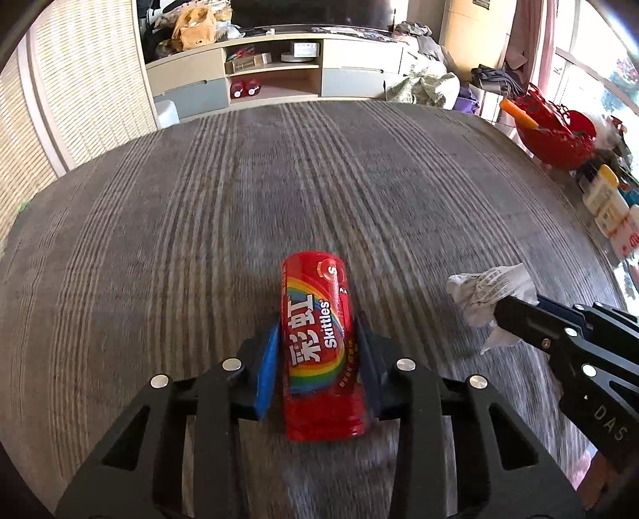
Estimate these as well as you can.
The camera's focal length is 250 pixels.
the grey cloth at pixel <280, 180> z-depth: 20 centimeters
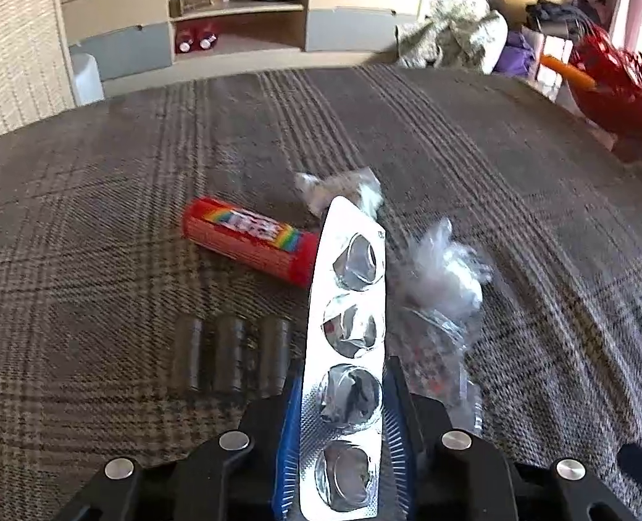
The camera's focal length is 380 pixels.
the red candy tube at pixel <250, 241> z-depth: 20 centimeters
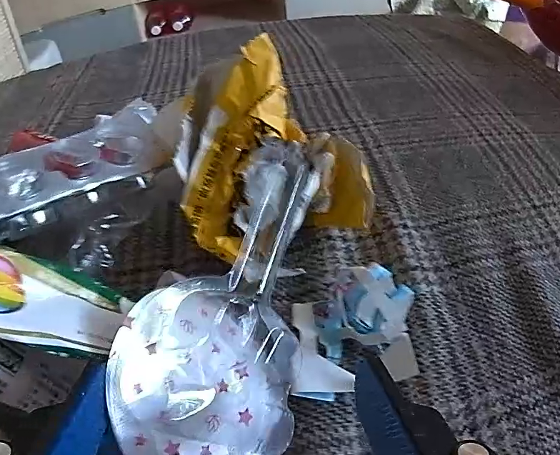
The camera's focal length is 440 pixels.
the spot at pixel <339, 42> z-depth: 43 centimeters
